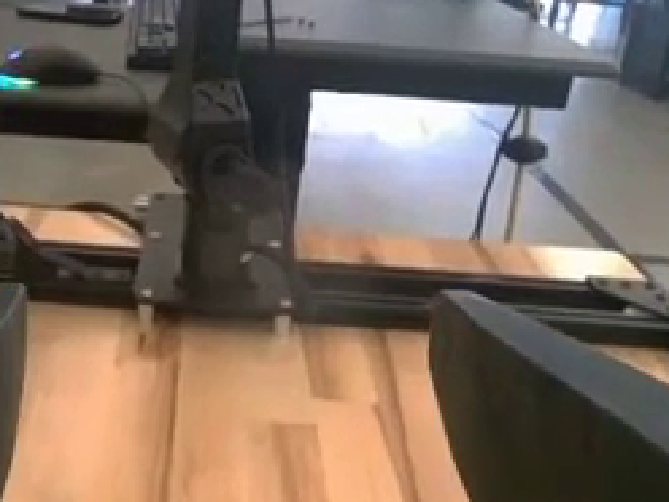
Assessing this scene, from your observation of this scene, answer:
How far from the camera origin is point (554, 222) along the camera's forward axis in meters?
3.262

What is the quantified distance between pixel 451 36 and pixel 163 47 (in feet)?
1.205

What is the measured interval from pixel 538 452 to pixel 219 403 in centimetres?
52.6

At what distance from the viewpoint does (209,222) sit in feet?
2.200

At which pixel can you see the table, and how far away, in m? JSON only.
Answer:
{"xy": [225, 341], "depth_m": 0.670}

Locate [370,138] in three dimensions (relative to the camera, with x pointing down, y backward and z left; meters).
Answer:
(-0.466, -3.684, -0.135)

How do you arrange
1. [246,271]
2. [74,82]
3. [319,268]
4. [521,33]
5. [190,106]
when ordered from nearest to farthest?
1. [190,106]
2. [246,271]
3. [319,268]
4. [74,82]
5. [521,33]

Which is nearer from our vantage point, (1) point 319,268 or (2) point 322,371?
(2) point 322,371

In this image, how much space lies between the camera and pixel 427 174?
339.7 cm

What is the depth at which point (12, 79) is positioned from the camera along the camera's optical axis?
0.978 metres

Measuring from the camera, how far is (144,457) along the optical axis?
0.538 m

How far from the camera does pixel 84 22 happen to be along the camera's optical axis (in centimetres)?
129.8

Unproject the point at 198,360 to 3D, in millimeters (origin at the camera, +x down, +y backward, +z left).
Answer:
(79, -642, 101)

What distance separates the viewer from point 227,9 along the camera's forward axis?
607 mm

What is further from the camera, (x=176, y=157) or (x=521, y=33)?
(x=521, y=33)

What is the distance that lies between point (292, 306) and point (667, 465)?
63.1cm

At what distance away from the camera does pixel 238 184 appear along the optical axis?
2.154 ft

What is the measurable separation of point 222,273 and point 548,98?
548mm
